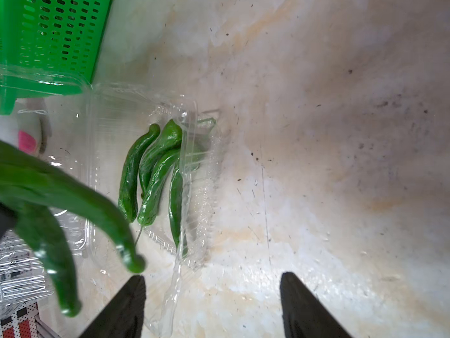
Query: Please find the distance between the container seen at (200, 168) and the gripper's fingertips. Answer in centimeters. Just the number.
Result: 11.6
